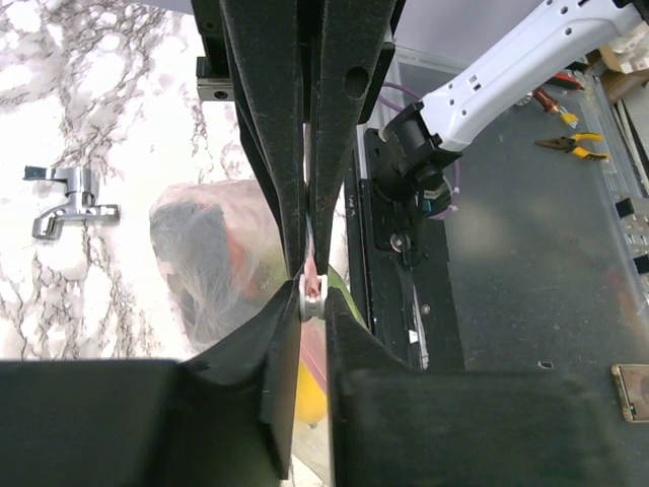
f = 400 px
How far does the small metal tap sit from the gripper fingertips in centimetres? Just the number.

40.2

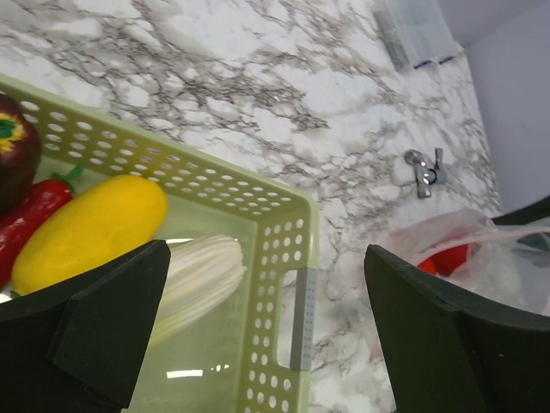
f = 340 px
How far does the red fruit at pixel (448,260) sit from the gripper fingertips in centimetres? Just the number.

41.9

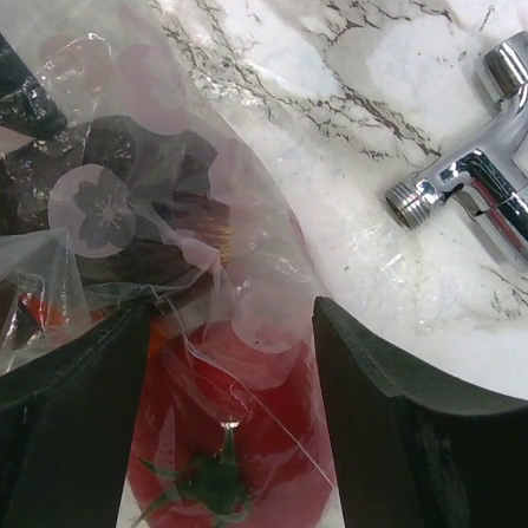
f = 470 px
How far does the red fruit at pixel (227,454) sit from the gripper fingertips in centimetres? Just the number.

4.4

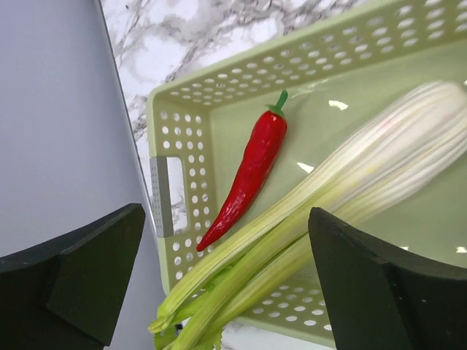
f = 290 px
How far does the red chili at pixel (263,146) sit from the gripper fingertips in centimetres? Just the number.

13.3

